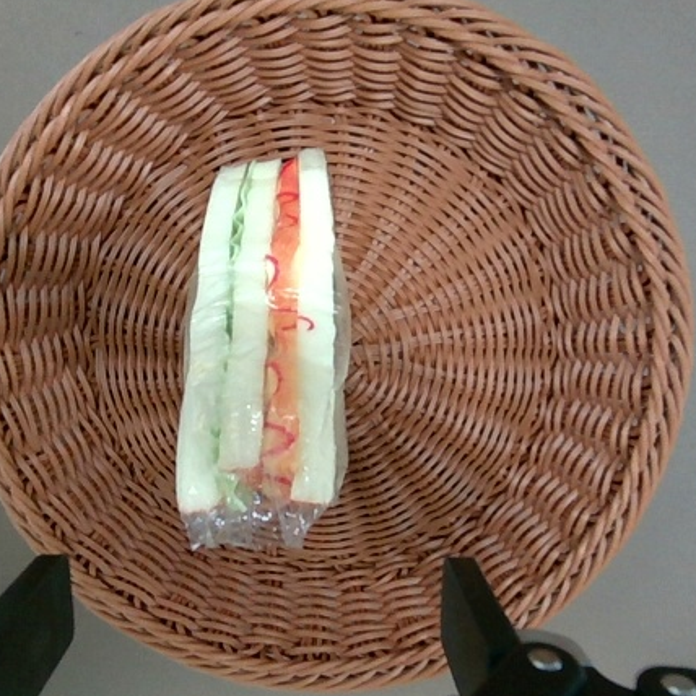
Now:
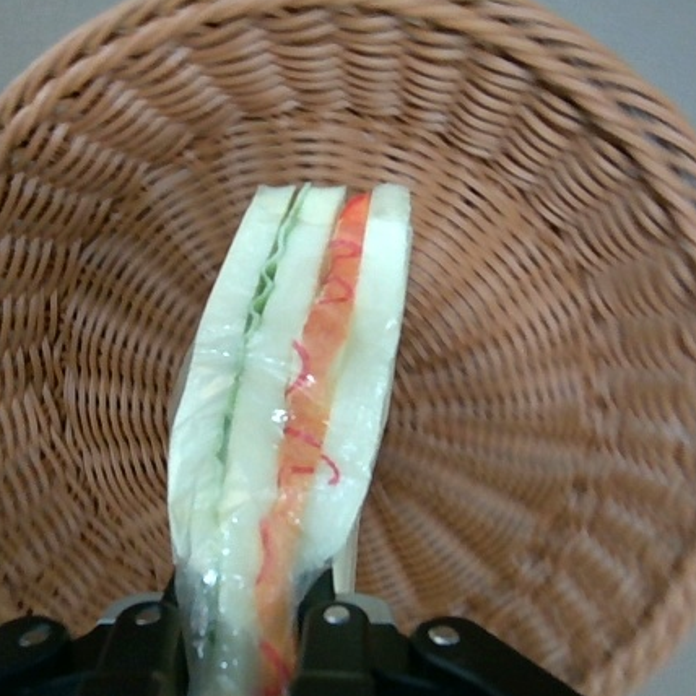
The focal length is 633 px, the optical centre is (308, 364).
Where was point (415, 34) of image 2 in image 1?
[359, 27]
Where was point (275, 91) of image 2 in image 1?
[251, 90]
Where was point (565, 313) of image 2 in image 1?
[514, 245]
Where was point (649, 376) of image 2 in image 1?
[588, 285]
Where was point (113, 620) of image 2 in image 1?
on the gripper
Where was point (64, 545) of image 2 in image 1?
[109, 505]
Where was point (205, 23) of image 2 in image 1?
[193, 37]
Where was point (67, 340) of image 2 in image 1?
[95, 325]
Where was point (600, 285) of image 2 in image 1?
[539, 217]
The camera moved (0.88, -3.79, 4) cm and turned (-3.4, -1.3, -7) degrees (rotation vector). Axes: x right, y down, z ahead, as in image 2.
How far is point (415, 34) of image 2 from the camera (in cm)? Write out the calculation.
Same point in image 1: (359, 27)
Lens distortion: small
Without the rotation = (359, 27) rotated by (3.4, 1.3, 7) degrees = (420, -14)
Shift in y = -14 - 34 = -48 px
Pixels from centre = -14 - 364 = -378 px
Depth = (focal length · move down - pixels from centre · move ahead) / shift = (633 · (-3.79) - (-378) · 4) / (-48) = (-2399.07 - (-1512)) / (-48) = -887.07 / (-48) = 18.5 cm
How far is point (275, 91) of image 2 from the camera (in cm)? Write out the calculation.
Same point in image 1: (251, 90)
Lens distortion: small
Without the rotation = (251, 90) rotated by (3.4, 1.3, 7) degrees = (301, 40)
Shift in y = 40 - 91 = -51 px
Pixels from centre = 40 - 364 = -324 px
Depth = (focal length · move down - pixels from centre · move ahead) / shift = (633 · (-3.79) - (-324) · 4) / (-51) = (-2399.07 - (-1296)) / (-51) = -1103.07 / (-51) = 21.6 cm
